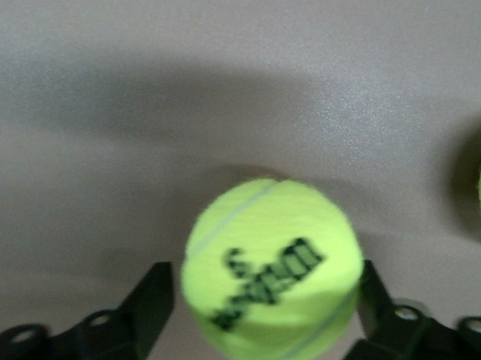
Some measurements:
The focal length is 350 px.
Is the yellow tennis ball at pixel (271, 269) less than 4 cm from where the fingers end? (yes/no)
no
